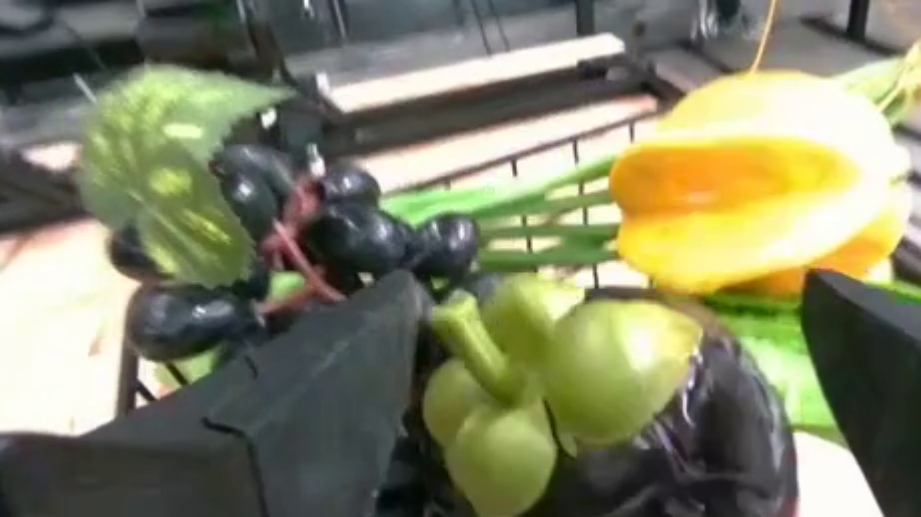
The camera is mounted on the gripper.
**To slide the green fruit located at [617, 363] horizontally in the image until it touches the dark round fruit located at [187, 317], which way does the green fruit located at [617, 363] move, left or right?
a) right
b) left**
b) left

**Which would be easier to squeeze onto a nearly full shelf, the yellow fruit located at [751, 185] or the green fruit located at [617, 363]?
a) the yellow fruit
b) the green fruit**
b) the green fruit

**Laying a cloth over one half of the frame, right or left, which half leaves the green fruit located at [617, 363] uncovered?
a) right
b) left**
b) left

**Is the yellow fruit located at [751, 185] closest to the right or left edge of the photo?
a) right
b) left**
a) right

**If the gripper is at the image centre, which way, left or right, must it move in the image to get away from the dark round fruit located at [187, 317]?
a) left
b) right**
b) right

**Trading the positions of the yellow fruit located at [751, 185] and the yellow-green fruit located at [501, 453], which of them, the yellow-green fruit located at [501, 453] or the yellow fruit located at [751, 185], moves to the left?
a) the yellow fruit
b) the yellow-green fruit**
a) the yellow fruit

